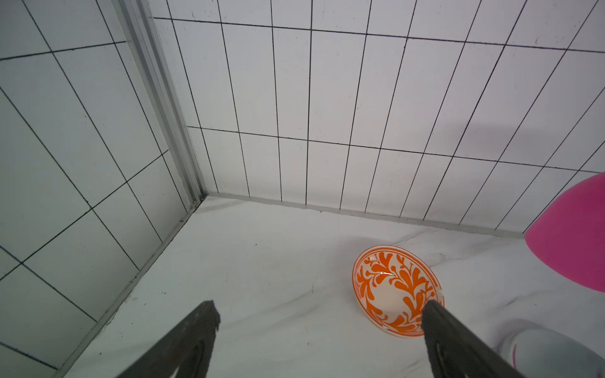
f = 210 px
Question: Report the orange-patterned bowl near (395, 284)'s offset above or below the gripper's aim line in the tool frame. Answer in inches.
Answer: down 6.8 in

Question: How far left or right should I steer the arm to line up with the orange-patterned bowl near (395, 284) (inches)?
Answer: right 5.1 in

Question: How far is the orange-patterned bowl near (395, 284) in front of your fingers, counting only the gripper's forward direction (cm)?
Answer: 15.8 cm

